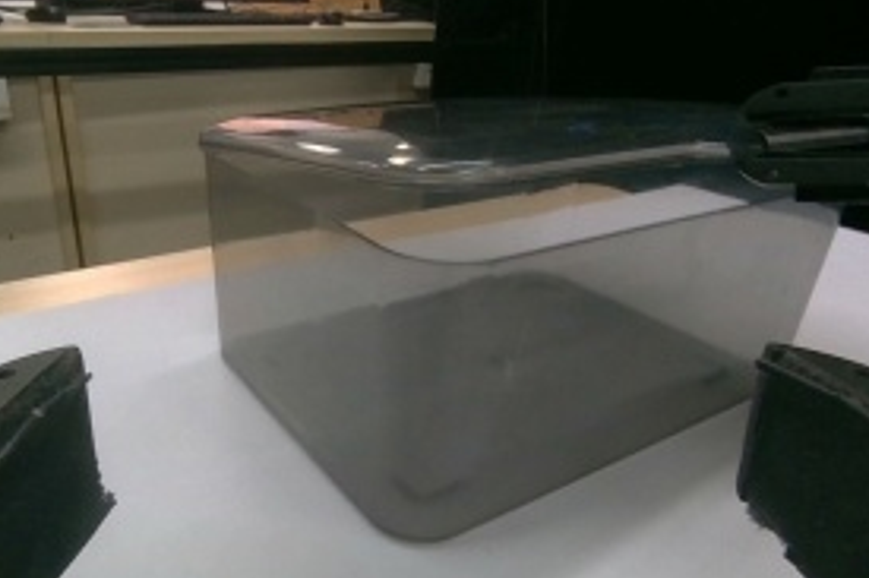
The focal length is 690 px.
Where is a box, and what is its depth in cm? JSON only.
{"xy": [513, 273], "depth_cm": 18.4}
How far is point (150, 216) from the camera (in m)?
1.53
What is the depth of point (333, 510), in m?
0.23
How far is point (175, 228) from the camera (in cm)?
158.6
